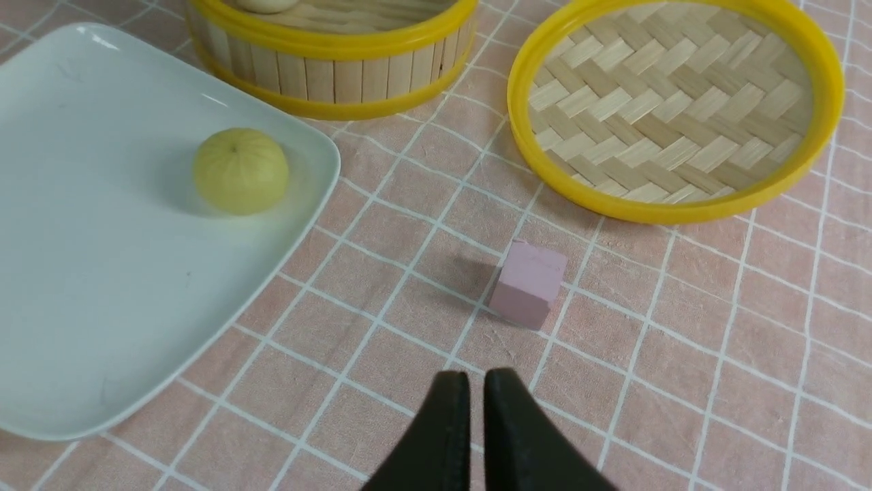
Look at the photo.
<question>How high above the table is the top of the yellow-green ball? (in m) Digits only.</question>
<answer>0.055</answer>
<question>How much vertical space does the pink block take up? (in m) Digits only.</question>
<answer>0.035</answer>
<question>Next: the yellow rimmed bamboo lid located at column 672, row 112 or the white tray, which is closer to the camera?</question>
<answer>white tray</answer>
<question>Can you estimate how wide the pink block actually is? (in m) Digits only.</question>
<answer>0.034</answer>
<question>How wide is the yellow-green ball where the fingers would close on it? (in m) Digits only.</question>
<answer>0.054</answer>
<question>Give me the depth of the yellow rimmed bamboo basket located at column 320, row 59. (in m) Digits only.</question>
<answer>0.412</answer>
